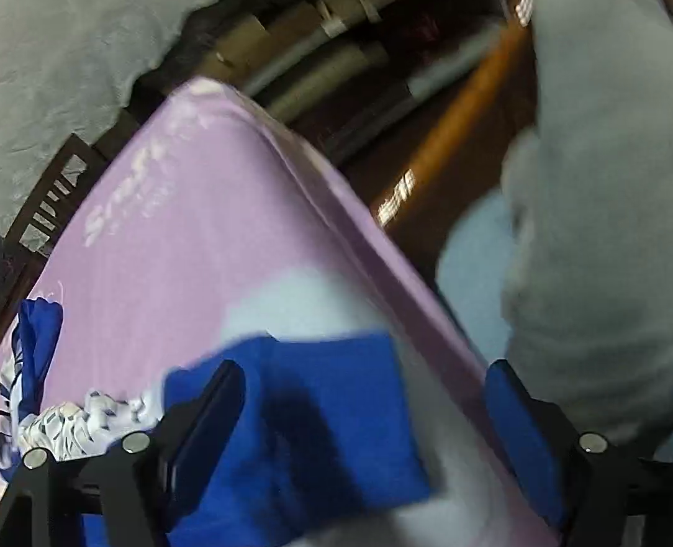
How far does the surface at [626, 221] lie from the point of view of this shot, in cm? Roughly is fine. Estimated at 15 cm.
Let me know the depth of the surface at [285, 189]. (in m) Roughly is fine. The camera is 0.26 m from the surface at [285, 189].
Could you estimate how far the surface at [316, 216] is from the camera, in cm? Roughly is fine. It's about 25 cm away.
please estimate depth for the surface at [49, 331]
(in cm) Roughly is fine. Somewhere near 38 cm.
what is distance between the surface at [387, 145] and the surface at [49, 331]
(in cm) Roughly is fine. The distance is about 117 cm.
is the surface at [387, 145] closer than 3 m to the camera Yes
